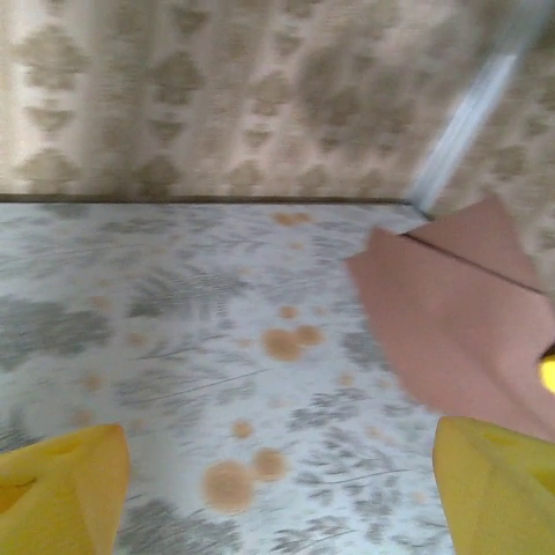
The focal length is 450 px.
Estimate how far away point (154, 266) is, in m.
0.52
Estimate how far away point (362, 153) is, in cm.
80.6
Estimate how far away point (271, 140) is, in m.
0.69
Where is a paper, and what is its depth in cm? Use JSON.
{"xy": [461, 318], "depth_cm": 24.4}
